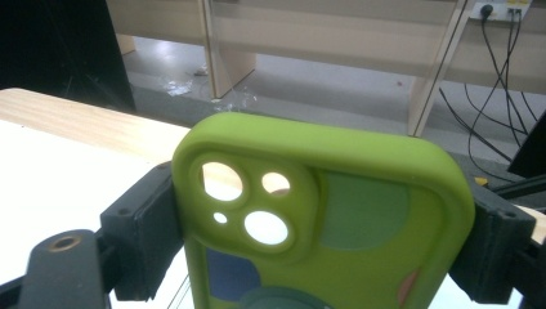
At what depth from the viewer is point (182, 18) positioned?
1564 millimetres

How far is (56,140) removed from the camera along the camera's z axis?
13.12 inches

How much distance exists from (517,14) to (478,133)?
68.6cm

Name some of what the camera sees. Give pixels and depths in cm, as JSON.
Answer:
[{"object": "green phone case", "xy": [329, 225], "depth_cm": 7.5}]

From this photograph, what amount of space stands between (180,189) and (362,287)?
0.06 m

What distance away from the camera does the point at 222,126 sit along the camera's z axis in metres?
0.07

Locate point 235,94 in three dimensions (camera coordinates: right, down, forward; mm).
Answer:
(-248, -395, 1843)

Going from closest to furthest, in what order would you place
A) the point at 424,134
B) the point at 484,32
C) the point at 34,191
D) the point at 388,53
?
the point at 34,191, the point at 484,32, the point at 388,53, the point at 424,134

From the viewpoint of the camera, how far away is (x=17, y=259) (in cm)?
21.3

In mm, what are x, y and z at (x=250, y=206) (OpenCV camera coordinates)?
(-6, 14, 78)

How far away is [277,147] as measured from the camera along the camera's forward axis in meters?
0.07

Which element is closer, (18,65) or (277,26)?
(18,65)

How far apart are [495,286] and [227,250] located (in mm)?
71

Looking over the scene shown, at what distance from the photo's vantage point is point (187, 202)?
0.08 meters

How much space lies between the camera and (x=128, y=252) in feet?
0.22

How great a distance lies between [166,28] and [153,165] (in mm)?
1616

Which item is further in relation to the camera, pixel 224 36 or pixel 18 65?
pixel 224 36

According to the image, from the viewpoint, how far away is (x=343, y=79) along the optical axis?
2076 mm
